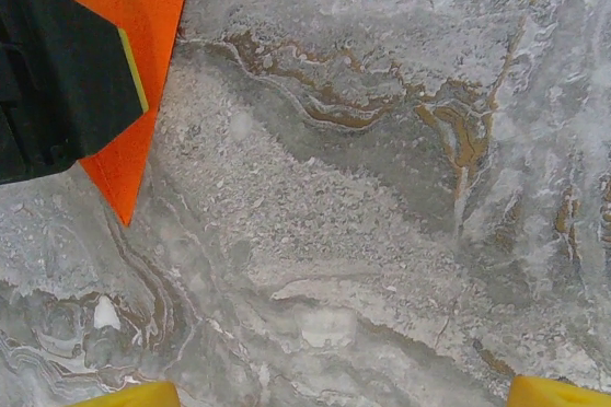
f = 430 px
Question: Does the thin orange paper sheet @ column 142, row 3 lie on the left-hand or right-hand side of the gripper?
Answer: Should be left.

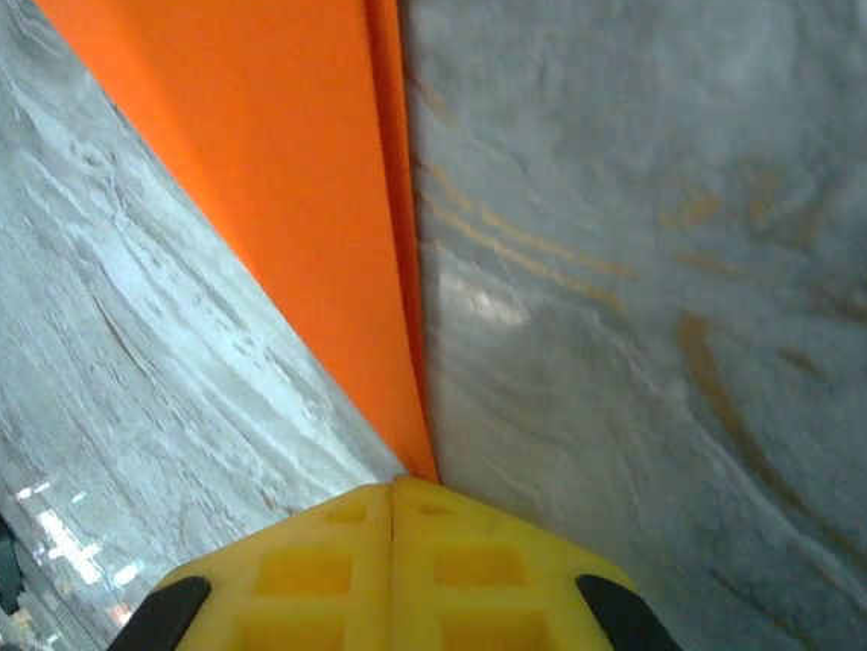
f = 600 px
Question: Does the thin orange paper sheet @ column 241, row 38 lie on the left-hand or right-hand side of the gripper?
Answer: Should be left.

